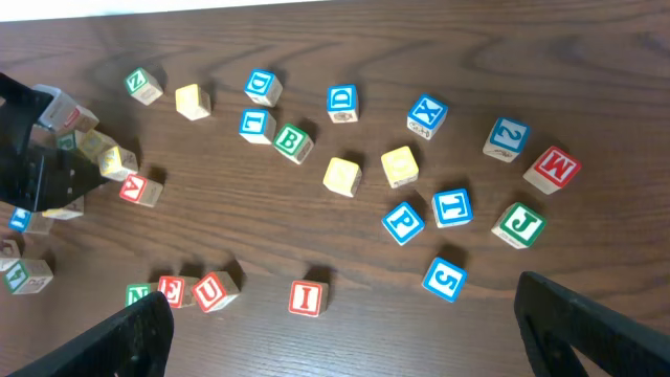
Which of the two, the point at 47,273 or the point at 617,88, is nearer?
the point at 617,88

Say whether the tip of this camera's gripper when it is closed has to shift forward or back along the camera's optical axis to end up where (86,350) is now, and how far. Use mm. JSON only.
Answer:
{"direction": "back", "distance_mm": 31}

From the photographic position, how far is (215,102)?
1.436 ft

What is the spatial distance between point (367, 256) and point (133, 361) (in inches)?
11.28

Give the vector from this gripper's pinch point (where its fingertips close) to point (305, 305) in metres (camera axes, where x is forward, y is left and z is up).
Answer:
(0.230, 0.025, -0.079)

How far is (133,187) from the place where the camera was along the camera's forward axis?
1.305ft

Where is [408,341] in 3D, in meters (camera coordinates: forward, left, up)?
(0.326, -0.074, -0.150)

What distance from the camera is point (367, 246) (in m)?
0.355

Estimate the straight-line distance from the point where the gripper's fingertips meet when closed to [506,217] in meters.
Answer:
0.264

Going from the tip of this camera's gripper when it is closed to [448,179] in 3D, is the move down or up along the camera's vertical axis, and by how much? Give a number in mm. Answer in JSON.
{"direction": "up", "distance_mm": 42}

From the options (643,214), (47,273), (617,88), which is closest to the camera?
(643,214)

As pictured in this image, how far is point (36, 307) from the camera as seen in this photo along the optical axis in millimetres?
424

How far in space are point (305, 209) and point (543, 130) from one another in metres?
0.263

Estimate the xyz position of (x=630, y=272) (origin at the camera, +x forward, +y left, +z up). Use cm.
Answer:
(30.2, -26.8, -7.7)

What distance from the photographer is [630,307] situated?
295mm

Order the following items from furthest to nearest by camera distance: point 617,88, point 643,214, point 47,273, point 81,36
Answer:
point 81,36 > point 47,273 > point 617,88 > point 643,214

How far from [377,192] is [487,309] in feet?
0.507

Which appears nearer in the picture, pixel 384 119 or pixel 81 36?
pixel 384 119

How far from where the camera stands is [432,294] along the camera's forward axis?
0.331 m

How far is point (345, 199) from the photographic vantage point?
372 mm

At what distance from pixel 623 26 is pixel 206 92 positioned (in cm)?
48.1

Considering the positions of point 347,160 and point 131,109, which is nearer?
point 347,160

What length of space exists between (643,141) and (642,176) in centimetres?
3.5

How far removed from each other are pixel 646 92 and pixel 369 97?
0.276 m

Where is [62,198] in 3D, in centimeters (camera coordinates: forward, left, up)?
(37.1, 29.7, -1.3)

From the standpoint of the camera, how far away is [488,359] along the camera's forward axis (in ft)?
1.012

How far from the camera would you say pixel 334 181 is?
1.142 ft
